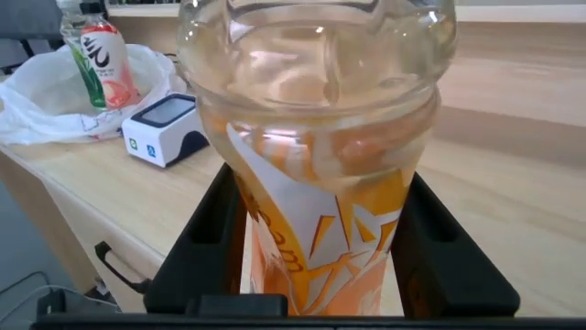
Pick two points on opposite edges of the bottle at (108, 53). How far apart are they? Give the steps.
Actual size ~ 6.8 cm
Edge pixels: (89, 62), (125, 46)
Apparent size = sqrt((125 - 89)**2 + (62 - 46)**2) = 39 px
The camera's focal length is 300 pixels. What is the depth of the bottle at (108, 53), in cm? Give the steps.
Distance from the camera = focal length * actual size / apparent size = 300 * 6.8 / 39 = 52.3 cm
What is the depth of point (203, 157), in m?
0.462
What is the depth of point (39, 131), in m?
0.527
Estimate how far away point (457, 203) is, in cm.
33.9
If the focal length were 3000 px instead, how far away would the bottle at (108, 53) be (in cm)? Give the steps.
Distance from the camera = focal length * actual size / apparent size = 3000 * 6.8 / 39 = 523.1 cm
